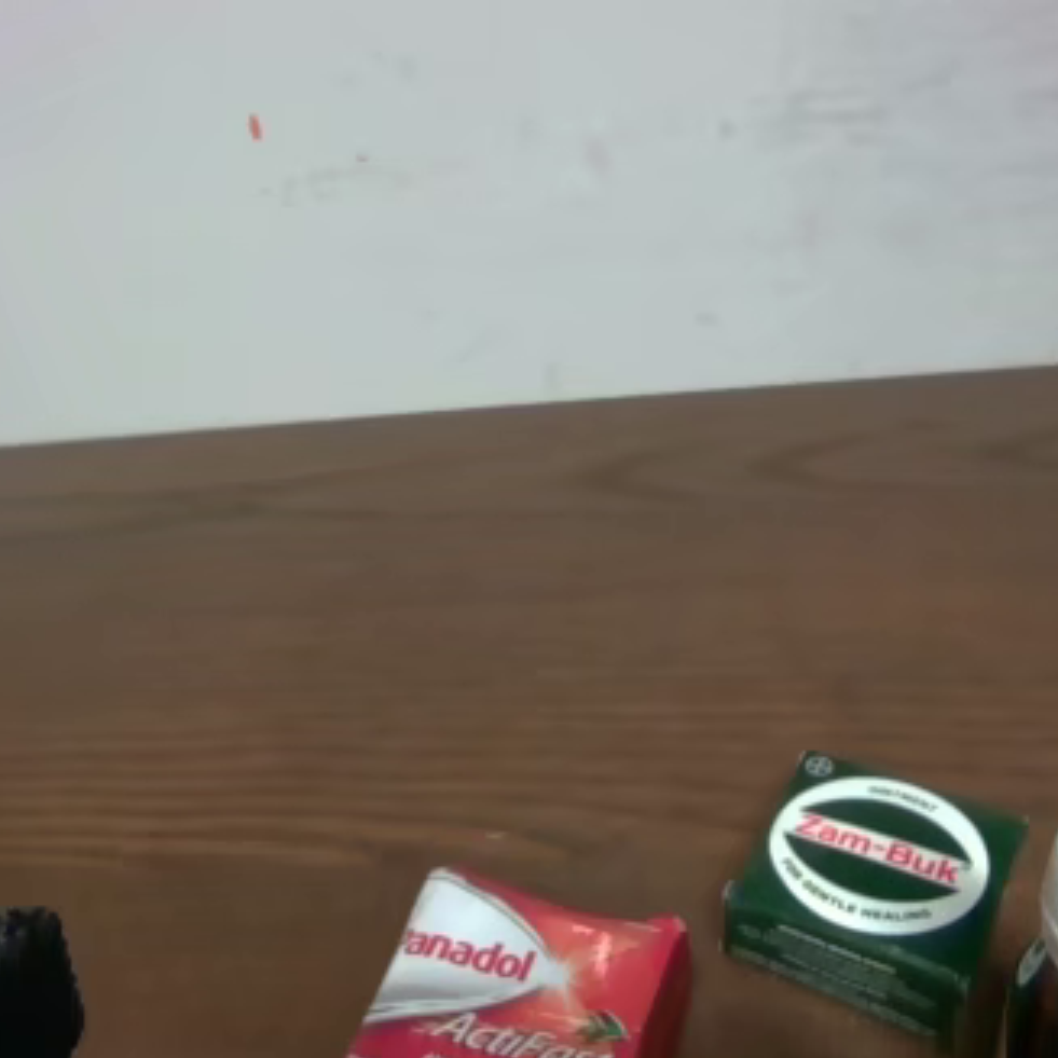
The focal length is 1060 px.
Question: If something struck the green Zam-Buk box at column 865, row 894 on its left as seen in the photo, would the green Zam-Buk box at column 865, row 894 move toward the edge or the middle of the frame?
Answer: the edge

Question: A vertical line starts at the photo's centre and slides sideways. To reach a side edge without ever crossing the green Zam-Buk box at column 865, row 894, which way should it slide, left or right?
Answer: left

